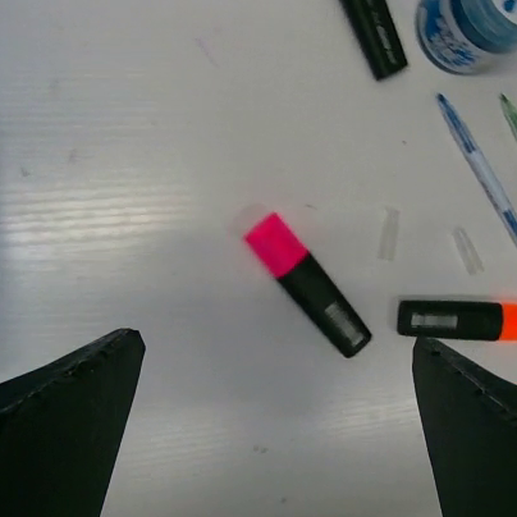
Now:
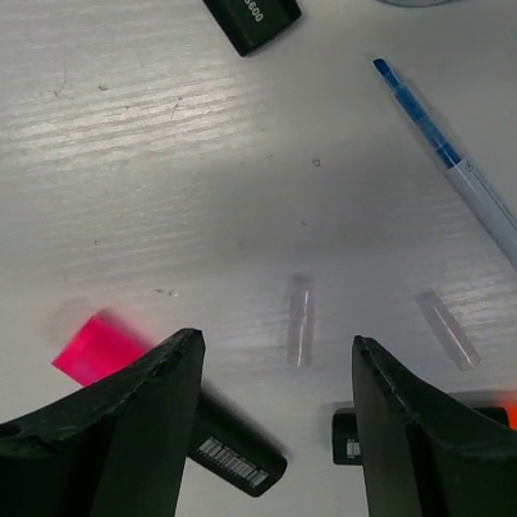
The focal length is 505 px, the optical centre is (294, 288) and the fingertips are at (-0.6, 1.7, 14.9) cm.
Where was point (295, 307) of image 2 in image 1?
[386, 227]
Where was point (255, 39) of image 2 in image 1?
[387, 70]
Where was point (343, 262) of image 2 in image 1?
[414, 202]
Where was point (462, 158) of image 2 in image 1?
[475, 149]
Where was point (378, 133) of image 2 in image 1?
[435, 132]
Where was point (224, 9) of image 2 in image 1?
[373, 52]
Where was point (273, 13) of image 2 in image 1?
[398, 60]
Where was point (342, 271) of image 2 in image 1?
[414, 208]
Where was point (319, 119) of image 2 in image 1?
[408, 120]
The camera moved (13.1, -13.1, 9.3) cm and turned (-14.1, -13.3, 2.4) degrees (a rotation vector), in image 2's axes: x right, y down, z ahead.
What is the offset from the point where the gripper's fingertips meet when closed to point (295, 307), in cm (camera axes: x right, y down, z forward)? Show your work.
Same point in image 1: (386, 227)
Lens distortion: small
With the camera's turn undone = (386, 227) rotated by (14.1, 13.3, -2.4) degrees = (521, 76)
Parallax in y = 76 - 307 = -231 px
Pixels from centre = 76 - 288 = -212 px
Depth = (focal length * move down - pixels from centre * move ahead) / parallax = (505 * (-13.1) - (-212) * 9.3) / (-231) = (-6615.5 - (-1971.6)) / (-231) = -4643.9 / (-231) = 20.1 cm
Right of the camera = (x - centre x) * depth / focal length = (295 - 294) * 20.1 / 505 = 0.0 cm
Down from the camera = (y - centre y) * depth / focal length = (307 - 288) * 20.1 / 505 = 0.8 cm
Offset = (right, down, depth) - fingertips = (0.0, 0.8, 20.1) - (-0.6, 1.7, 14.9) = (0.6, -0.9, 5.2) cm
Between the fingers? no
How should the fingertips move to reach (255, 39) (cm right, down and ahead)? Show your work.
Same point in image 1: (387, 70)
Lens distortion: small
With the camera's turn undone = (387, 70) rotated by (14.1, 13.3, -2.4) degrees = (529, -134)
Parallax in x = 529 - 255 = 274 px
Pixels from centre = 529 - 294 = 235 px
Depth = (focal length * move right - pixels from centre * move ahead) / parallax = (505 * 13.1 - 235 * 9.3) / 274 = (6615.5 - 2185.5) / 274 = 4430 / 274 = 16.2 cm
Right of the camera = (x - centre x) * depth / focal length = (255 - 294) * 16.2 / 505 = -1.3 cm
Down from the camera = (y - centre y) * depth / focal length = (39 - 288) * 16.2 / 505 = -8.0 cm
Offset = (right, down, depth) - fingertips = (-1.3, -8.0, 16.2) - (-0.6, 1.7, 14.9) = (-0.7, -9.7, 1.3) cm
Between the fingers? no
